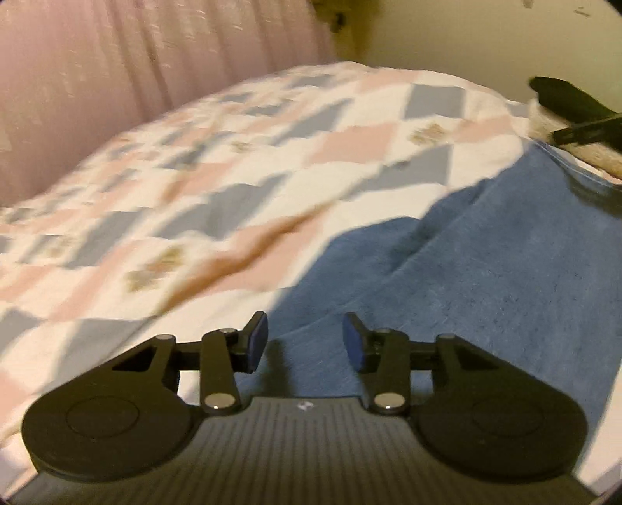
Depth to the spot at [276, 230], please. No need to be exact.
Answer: That's 33 cm.
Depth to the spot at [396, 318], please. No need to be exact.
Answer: That's 19 cm.
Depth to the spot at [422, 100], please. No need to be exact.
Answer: That's 51 cm.
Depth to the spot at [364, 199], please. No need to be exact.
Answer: That's 34 cm.
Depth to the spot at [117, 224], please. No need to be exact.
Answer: That's 43 cm.
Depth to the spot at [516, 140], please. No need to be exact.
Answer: That's 38 cm.
